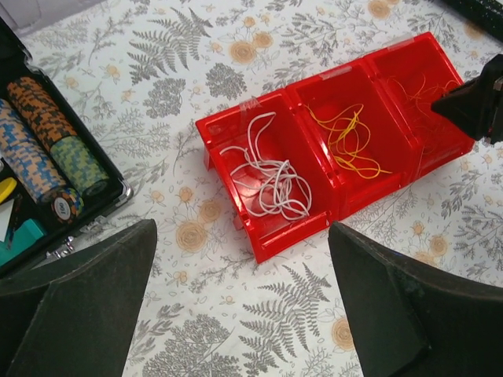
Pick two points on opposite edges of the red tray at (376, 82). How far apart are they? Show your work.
True span ≈ 18.1 cm
Opposite edges: (310, 77), (373, 202)
Span in the image = √((373 − 310)² + (202 − 77)²) = 140 px
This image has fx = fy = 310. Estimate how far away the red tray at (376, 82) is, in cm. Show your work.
Depth = focal length × true span ÷ span in the image = 310 × 18.1 ÷ 140 = 40.1 cm
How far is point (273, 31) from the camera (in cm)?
48.8
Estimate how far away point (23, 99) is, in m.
0.36
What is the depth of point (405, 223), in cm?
44.4
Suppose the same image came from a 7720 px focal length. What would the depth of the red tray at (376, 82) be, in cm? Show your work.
Depth = focal length × true span ÷ span in the image = 7720 × 18.1 ÷ 140 = 998.1 cm
